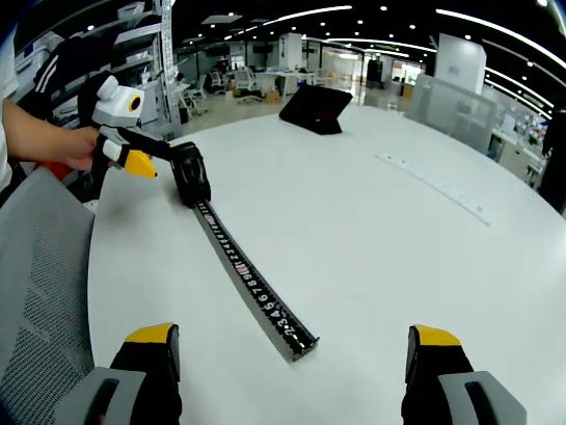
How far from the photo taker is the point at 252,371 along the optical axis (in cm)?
14.2

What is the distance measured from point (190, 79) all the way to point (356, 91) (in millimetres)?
4277

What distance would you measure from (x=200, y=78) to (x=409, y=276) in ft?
20.298

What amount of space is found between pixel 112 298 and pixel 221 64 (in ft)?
20.969

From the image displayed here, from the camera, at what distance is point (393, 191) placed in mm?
334

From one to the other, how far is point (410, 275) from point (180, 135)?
114.4 cm

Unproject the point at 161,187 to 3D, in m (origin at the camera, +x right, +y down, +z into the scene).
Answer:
(-0.228, -0.048, 0.367)

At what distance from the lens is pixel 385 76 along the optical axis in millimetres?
4668

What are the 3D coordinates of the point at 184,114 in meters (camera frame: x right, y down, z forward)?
(-1.891, -1.859, 3.602)

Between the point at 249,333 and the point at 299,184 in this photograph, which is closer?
the point at 249,333

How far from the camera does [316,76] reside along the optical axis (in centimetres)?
468.8

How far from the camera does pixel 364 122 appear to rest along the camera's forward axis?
659 mm

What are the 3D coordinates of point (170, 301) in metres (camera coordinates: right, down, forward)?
(-0.115, 0.089, 0.190)

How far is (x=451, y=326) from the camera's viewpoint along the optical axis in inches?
6.03

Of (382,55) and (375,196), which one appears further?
(382,55)

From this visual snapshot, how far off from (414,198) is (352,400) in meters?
0.313

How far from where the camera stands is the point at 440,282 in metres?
0.197

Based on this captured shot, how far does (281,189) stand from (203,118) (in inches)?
150.23

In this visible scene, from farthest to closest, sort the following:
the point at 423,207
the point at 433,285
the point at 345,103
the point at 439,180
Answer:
1. the point at 345,103
2. the point at 439,180
3. the point at 423,207
4. the point at 433,285

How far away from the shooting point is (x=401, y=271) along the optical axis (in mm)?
214

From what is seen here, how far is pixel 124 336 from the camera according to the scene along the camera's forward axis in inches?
5.95

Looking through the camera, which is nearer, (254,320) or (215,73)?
(254,320)

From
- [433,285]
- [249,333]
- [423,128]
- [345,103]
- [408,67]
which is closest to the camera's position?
[249,333]
